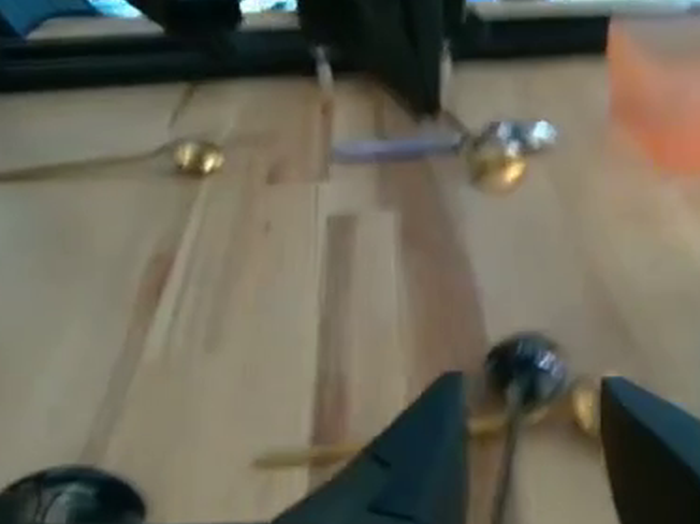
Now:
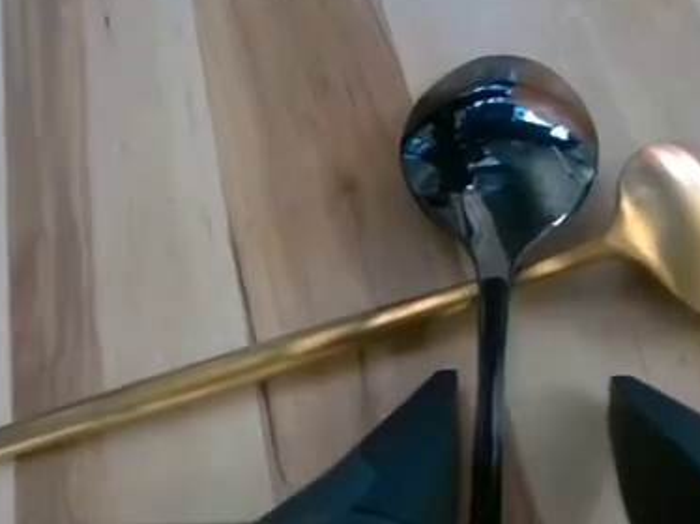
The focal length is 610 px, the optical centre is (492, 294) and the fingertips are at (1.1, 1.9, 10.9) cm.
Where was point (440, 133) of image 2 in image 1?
[501, 359]
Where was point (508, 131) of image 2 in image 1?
[531, 362]
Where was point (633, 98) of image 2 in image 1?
[586, 354]
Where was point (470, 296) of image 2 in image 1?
[506, 425]
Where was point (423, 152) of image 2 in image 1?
[495, 364]
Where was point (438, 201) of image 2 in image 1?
[501, 385]
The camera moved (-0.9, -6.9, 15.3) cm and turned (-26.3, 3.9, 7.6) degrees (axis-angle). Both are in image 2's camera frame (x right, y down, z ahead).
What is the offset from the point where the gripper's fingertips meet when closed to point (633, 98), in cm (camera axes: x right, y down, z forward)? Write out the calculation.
Match in image 1: (586, 354)
Lens distortion: small
With the camera's turn undone = (586, 354) rotated by (26.3, -3.9, -7.6) degrees = (536, 54)
Parallax in x = 536 - 633 = -97 px
Pixels from centre = 536 - 492 = 44 px
Depth = (focal length * move right - pixels from centre * move ahead) / parallax = (610 * (-0.9) - 44 * 15.3) / (-97) = (-549 - 673.2) / (-97) = -1222.2 / (-97) = 12.6 cm
Right of the camera = (x - centre x) * depth / focal length = (633 - 492) * 12.6 / 610 = 2.9 cm
Down from the camera = (y - centre y) * depth / focal length = (98 - 294) * 12.6 / 610 = -4.0 cm
Offset = (right, down, depth) - fingertips = (2.9, -4.0, 12.6) - (1.1, 1.9, 10.9) = (1.8, -5.9, 1.7) cm
Would the fingertips close on that exact spot? no
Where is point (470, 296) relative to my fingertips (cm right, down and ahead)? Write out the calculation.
Match in image 1: (506, 425)
Lens distortion: small
With the camera's turn undone = (506, 425) rotated by (26.3, -3.9, -7.6) degrees = (462, 140)
Parallax in y = 140 - 296 = -156 px
Pixels from centre = 140 - 294 = -154 px
Depth = (focal length * move down - pixels from centre * move ahead) / parallax = (610 * (-6.9) - (-154) * 15.3) / (-156) = (-4209 - (-2356.2)) / (-156) = -1852.8 / (-156) = 11.9 cm
Right of the camera = (x - centre x) * depth / focal length = (470 - 492) * 11.9 / 610 = -0.4 cm
Down from the camera = (y - centre y) * depth / focal length = (296 - 294) * 11.9 / 610 = 0.0 cm
Offset = (right, down, depth) - fingertips = (-0.4, 0.0, 11.9) - (1.1, 1.9, 10.9) = (-1.5, -1.9, 1.0) cm
Would the fingertips close on that exact spot? no
